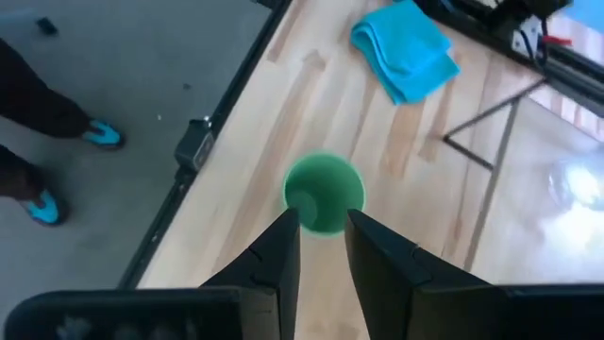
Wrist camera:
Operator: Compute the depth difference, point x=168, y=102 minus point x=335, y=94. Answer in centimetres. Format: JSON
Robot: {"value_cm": 79.2}
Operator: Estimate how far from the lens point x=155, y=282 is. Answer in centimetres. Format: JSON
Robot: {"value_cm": 36.3}
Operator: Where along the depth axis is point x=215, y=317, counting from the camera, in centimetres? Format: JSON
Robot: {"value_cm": 3.5}
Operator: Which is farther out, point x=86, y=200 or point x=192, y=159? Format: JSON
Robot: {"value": "point x=86, y=200"}
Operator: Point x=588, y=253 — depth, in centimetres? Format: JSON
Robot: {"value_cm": 32.2}
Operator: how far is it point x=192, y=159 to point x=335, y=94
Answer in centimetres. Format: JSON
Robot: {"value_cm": 24.4}
